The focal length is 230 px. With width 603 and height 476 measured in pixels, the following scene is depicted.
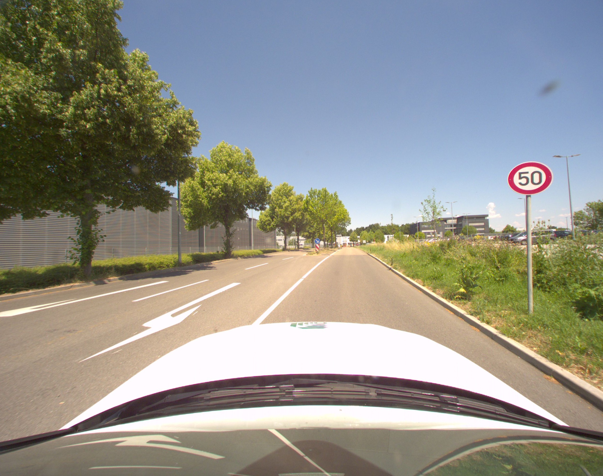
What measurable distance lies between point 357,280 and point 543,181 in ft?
18.3

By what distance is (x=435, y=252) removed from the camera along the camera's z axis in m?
10.4

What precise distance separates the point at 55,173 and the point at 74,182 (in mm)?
2714

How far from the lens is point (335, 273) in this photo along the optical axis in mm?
9956

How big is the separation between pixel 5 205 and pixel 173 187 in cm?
555

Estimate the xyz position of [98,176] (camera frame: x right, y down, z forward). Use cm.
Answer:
(-730, -210, 796)

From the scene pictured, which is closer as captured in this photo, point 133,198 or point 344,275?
point 344,275

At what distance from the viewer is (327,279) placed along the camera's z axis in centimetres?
853

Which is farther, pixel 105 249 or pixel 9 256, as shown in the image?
pixel 105 249

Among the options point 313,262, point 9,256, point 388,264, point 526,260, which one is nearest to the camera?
point 526,260

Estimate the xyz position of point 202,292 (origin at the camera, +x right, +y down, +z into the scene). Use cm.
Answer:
(-288, 152, 627)

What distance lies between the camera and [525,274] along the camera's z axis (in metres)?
6.01

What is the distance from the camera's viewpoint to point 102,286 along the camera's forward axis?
7245 millimetres

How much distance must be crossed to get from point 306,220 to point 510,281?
117 ft

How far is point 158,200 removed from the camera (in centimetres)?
1168

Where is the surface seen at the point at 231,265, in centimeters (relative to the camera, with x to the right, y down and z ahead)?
(-431, 166, 1311)

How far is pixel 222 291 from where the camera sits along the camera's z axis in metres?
6.34

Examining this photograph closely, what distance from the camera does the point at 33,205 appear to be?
847cm

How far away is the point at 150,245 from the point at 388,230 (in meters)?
29.2

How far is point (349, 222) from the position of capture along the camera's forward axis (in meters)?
57.2

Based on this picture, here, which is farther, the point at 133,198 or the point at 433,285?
the point at 133,198

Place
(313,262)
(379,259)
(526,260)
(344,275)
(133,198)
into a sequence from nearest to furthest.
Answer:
(526,260) < (344,275) < (133,198) < (313,262) < (379,259)

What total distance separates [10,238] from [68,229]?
319cm
